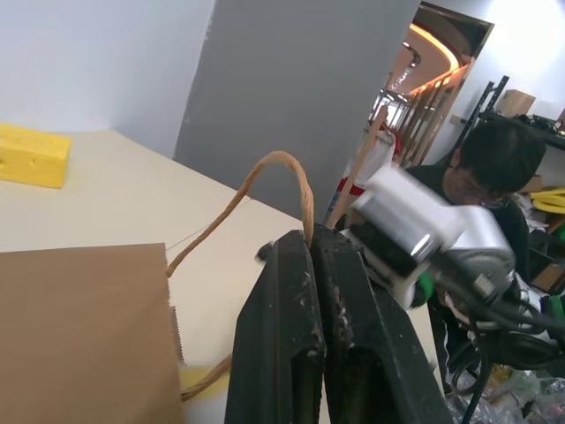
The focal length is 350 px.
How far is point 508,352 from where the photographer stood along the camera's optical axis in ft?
0.959

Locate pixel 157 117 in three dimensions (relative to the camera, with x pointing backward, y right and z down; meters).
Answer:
(-0.898, -0.320, -0.249)

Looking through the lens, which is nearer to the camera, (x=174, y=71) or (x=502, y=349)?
(x=502, y=349)

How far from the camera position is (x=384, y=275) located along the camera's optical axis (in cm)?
14.7

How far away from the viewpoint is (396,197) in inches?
5.64

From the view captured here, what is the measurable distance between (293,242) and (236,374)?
0.031 meters

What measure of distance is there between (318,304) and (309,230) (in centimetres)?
2.6

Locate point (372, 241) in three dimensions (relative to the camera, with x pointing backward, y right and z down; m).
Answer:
(-0.144, 0.037, 0.011)

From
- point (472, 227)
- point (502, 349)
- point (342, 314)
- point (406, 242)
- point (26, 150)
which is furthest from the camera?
point (26, 150)

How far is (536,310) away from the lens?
27.8 cm

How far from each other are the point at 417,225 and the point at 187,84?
36.52 inches

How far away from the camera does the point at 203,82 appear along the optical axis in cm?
95.8

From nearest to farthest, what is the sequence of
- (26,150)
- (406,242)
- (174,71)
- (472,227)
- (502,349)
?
(406,242) → (472,227) → (502,349) → (26,150) → (174,71)

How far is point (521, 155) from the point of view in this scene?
2.693 feet

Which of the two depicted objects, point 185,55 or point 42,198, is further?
point 185,55

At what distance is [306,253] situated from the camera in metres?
0.076

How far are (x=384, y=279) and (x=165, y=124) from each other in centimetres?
90.4

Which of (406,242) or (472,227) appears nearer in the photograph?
(406,242)

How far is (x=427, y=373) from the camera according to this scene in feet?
0.189

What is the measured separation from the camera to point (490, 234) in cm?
22.1

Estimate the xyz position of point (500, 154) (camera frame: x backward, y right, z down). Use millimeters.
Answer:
(-830, 523, -143)

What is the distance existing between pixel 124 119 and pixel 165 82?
14.3cm

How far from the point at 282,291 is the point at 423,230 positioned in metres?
0.092
